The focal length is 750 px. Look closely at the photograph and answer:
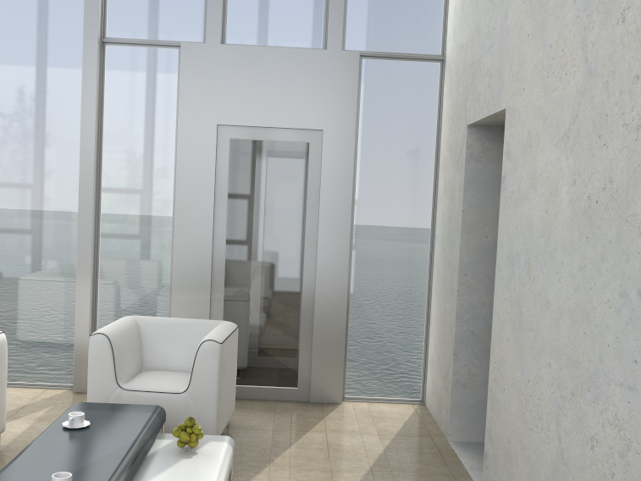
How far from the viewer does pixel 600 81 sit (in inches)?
109

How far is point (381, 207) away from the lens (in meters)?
5.87

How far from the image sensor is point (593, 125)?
9.27 ft

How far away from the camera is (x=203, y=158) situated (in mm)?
5687

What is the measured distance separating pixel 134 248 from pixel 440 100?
104 inches

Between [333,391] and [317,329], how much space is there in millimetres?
498

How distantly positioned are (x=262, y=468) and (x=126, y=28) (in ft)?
11.3

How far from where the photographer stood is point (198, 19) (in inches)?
226

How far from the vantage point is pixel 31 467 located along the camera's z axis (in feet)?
10.2

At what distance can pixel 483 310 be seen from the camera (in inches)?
197

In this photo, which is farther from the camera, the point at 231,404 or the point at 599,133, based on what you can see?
the point at 231,404

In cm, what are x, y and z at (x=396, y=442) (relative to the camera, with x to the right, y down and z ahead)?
(50, 133, 494)

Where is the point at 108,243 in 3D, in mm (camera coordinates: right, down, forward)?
(-1645, 23, 5811)

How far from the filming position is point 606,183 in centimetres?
268

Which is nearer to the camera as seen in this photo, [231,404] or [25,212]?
[231,404]

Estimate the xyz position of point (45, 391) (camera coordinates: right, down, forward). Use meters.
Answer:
(-2.12, 1.16, 5.73)

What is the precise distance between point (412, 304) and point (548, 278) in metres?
2.71

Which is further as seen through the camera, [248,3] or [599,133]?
[248,3]

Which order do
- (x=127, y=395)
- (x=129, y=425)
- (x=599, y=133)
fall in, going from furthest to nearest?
1. (x=127, y=395)
2. (x=129, y=425)
3. (x=599, y=133)

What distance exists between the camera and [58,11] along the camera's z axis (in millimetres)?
5704

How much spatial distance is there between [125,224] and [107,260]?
12.2 inches

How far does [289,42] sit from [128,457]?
11.7ft

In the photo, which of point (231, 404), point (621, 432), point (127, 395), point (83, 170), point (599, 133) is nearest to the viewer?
point (621, 432)
